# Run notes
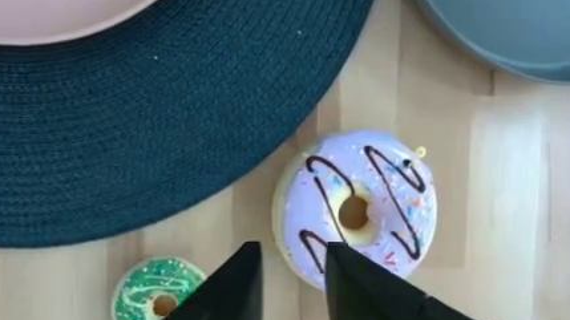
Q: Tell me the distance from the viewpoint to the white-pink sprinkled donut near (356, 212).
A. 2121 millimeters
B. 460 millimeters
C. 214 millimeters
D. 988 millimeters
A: C
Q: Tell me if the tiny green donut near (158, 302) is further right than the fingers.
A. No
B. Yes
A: A
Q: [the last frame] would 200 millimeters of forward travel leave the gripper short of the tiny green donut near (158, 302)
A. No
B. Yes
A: A
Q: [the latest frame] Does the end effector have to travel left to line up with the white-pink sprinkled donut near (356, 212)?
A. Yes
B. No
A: B
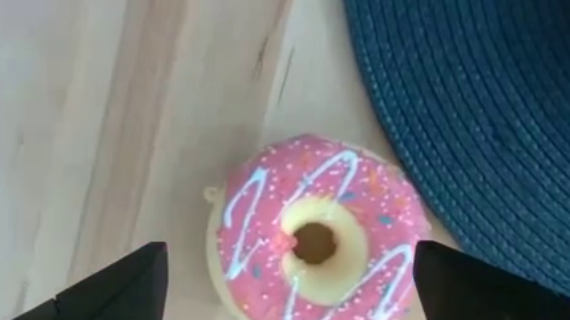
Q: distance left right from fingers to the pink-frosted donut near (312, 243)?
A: Right: 10 millimeters.
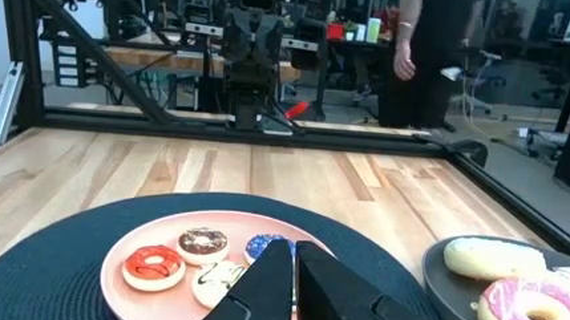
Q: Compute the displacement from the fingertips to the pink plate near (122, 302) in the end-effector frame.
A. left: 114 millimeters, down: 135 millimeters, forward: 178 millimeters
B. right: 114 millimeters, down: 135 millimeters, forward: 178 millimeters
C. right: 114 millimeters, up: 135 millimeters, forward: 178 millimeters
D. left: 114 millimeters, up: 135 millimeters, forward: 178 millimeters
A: A
